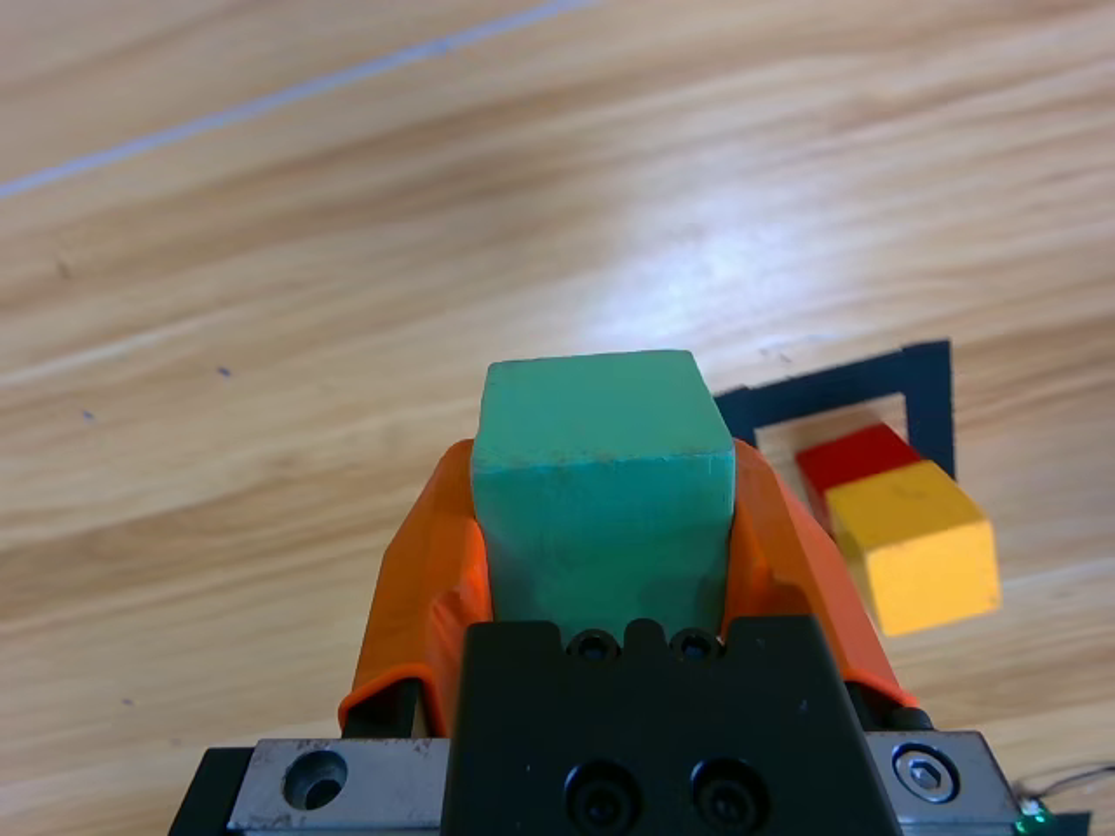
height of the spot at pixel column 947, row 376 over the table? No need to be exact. 0 inches.
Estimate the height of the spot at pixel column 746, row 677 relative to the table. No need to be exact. 8 inches.
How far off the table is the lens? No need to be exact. 11 inches.
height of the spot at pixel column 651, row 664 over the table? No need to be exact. 8 inches.
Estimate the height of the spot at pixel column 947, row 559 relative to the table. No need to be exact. 3 inches.
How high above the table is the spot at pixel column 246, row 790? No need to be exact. 9 inches.
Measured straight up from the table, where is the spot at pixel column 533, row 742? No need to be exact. 9 inches.
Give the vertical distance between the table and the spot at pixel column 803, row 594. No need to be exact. 8 inches.
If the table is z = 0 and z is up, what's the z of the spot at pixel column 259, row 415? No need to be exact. 0 inches.
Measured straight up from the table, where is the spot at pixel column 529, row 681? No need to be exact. 8 inches.
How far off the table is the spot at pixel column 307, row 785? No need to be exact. 8 inches.
